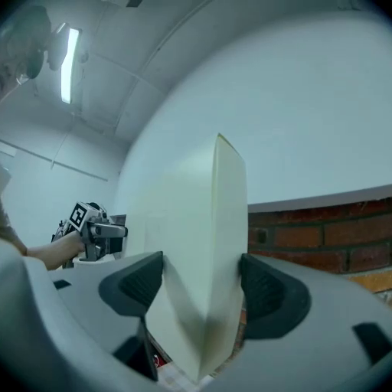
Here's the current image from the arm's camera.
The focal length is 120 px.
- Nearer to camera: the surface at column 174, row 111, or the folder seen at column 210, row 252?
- The folder seen at column 210, row 252.
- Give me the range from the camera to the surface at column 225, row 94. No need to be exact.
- 32 centimeters.
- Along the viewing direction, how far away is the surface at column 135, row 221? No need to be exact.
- 16 centimeters.
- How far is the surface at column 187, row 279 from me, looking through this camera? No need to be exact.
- 7 centimeters.
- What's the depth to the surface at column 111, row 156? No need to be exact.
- 221 centimeters.
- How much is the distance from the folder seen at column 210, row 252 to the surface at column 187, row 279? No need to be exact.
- 3 centimeters.
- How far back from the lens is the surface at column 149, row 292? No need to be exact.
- 6 centimeters.
